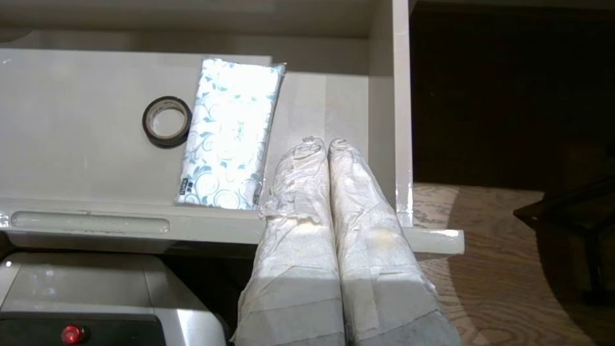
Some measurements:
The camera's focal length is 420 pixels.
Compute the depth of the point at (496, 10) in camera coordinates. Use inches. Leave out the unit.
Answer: 40.5
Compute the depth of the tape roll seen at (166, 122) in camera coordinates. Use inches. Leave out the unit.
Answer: 21.4
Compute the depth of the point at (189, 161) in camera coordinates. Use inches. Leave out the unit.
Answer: 19.8
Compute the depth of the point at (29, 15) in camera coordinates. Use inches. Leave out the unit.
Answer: 21.5
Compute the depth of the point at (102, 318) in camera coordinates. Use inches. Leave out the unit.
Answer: 23.7
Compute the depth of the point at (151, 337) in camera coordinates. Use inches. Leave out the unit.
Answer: 23.5
